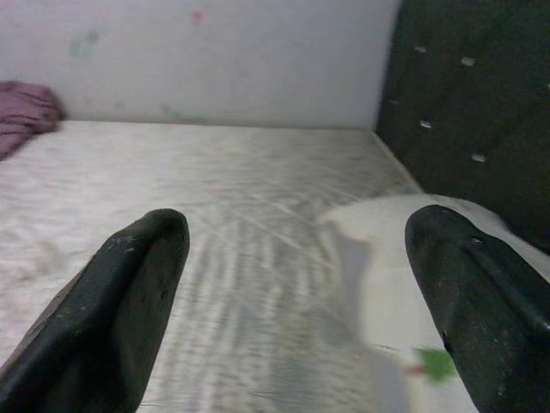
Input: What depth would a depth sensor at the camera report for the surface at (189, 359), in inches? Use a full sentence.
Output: The depth of the surface at (189, 359) is 19.7 in.
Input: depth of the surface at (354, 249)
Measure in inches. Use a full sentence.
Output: The estimated depth of the surface at (354, 249) from the camera is 22.3 in.
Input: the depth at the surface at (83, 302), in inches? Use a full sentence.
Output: Seen from the camera, the surface at (83, 302) lies at a depth of 2.4 in.
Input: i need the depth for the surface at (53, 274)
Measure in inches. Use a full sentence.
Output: Measured from the camera, the surface at (53, 274) is 25.0 in away.
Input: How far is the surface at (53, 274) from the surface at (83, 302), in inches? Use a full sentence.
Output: The surface at (53, 274) and the surface at (83, 302) are 27.4 in apart.
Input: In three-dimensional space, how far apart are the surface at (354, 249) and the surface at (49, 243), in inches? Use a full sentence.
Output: distance from the surface at (354, 249) to the surface at (49, 243) is roughly 24.1 in
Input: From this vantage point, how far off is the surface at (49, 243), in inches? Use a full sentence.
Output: The camera sees the surface at (49, 243) at a depth of 28.1 in.
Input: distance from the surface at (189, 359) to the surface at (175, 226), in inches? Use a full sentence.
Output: Between the surface at (189, 359) and the surface at (175, 226), the distance is 18.4 in.
